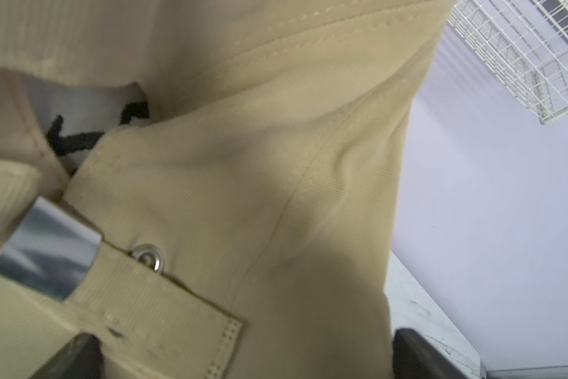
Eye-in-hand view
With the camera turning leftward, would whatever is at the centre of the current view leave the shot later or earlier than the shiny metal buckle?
earlier
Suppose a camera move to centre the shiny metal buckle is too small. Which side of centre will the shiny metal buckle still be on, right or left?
left
